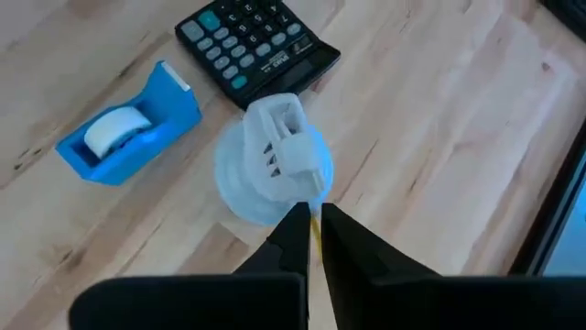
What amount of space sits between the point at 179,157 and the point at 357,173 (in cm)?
19.5

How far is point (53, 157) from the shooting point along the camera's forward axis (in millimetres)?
282

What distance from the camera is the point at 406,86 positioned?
369 millimetres

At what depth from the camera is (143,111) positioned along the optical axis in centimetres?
27.0

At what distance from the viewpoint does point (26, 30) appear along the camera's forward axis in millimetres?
294

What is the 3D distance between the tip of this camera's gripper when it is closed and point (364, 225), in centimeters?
23.9

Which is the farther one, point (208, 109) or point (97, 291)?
point (208, 109)

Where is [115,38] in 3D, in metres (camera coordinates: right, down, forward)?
(-0.187, -0.132, 0.309)

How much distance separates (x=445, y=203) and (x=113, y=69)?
0.400 m

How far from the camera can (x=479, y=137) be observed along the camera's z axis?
37.9 centimetres

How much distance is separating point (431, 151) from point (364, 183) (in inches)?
3.86

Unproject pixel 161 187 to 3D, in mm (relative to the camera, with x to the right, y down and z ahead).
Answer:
(-132, 22, 297)

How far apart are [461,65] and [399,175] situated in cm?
17.9

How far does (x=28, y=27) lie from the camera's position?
0.295 m

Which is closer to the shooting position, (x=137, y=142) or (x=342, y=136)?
(x=137, y=142)

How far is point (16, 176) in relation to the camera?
0.274 metres

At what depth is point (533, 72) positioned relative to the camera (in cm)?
41.3

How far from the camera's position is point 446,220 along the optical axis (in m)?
0.353

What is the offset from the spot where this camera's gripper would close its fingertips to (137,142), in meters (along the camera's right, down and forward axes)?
(-0.145, -0.038, 0.146)

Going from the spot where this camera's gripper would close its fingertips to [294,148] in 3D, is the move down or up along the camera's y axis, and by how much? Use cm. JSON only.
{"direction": "up", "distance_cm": 2.5}

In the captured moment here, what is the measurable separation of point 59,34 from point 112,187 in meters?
0.167

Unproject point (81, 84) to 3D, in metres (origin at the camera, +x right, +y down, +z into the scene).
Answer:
(-0.213, -0.081, 0.296)

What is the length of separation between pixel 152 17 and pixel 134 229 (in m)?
0.225

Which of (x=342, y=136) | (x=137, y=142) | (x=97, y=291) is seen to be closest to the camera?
(x=97, y=291)

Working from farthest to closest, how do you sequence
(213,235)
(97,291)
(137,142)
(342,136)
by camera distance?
(342,136) > (213,235) > (137,142) > (97,291)

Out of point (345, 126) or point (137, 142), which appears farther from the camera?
point (345, 126)

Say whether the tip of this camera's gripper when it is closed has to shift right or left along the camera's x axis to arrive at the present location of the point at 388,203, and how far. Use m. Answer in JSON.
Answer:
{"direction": "right", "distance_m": 0.099}
